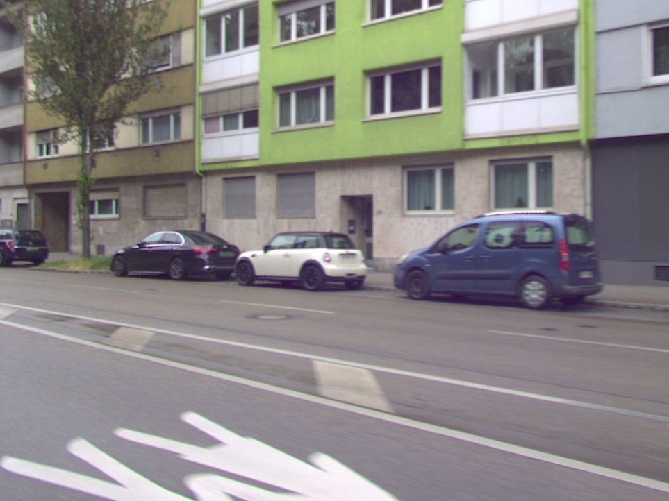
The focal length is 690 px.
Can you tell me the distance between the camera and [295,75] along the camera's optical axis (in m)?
22.8

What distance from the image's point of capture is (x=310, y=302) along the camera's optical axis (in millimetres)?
14726

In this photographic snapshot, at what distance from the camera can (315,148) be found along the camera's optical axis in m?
22.3

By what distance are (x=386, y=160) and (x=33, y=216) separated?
74.7ft

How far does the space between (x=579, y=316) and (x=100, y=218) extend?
85.2 feet

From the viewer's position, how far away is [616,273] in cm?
1604

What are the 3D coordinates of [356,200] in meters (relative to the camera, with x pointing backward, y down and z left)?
(-22.14, -1.57, -0.75)

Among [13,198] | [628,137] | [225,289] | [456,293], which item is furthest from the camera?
[13,198]

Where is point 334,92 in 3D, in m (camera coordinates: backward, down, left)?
(-21.58, -4.83, -0.03)

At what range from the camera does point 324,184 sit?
22.5m

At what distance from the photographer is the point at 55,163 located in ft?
111

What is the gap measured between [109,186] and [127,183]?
1.37 metres

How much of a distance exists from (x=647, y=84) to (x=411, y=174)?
744 centimetres

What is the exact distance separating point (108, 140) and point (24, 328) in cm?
1618

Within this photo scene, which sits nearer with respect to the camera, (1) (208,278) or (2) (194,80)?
(1) (208,278)

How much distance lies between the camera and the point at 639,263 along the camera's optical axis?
15.7m

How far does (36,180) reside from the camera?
35.2m

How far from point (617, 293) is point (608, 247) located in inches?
66.5

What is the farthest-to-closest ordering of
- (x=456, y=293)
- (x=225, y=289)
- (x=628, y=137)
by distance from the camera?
1. (x=225, y=289)
2. (x=628, y=137)
3. (x=456, y=293)

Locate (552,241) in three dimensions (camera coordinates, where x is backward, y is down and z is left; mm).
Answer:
(-13711, -174, -4426)

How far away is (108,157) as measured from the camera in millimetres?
25309

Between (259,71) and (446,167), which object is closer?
(446,167)

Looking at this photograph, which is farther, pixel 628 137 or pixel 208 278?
pixel 208 278
